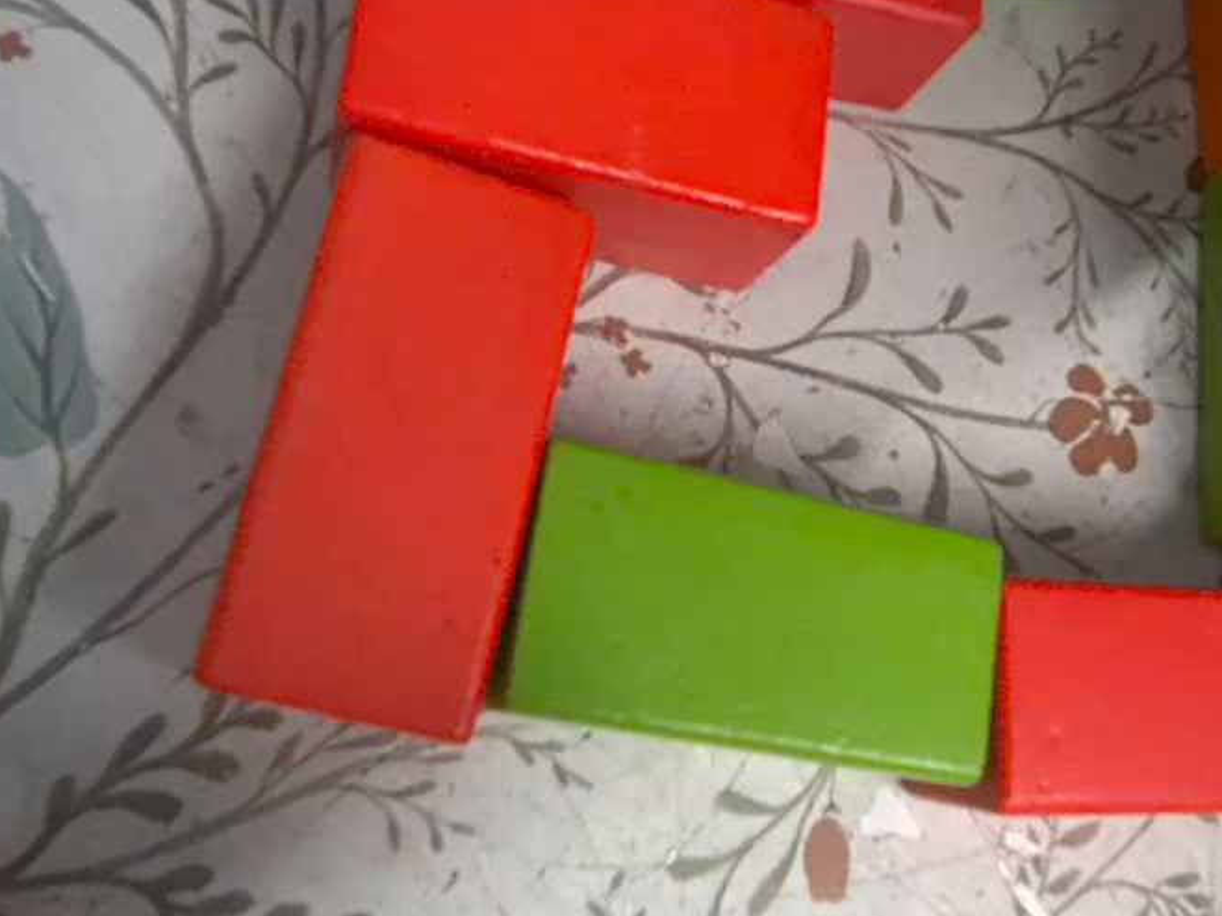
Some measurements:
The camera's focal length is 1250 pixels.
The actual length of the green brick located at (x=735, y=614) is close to 6.0 cm.
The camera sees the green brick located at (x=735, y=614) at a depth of 14.6 cm.
